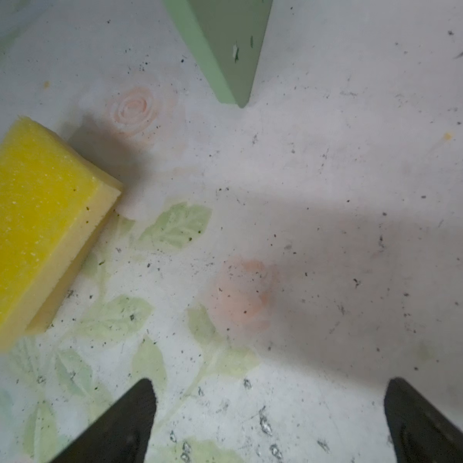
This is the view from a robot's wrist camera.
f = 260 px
the yellow sponge located at <11, 238> side relative to gripper (left/right): Left
required vertical TCP shift to the yellow sponge located at <11, 238>, wrist frame: Up: 2.6 cm
